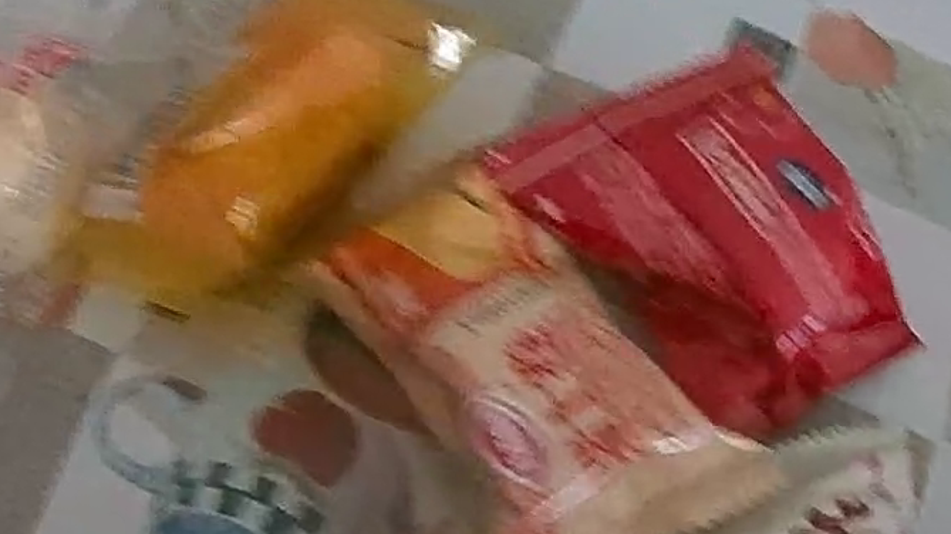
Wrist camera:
**Question:** Would the small red candy packet at (700, 188) have to shift to the right or to the left to be centred horizontally in the shot?
A. right B. left
**Answer:** B.

**Question:** In this image, would the orange packet at (495, 335) be right or left of the small red candy packet at (700, 188)?
A. left B. right
**Answer:** A.

**Question:** Where is the small red candy packet at (700, 188) vertically in the frame compared to the orange packet at (495, 335), up or down?
A. down B. up
**Answer:** B.

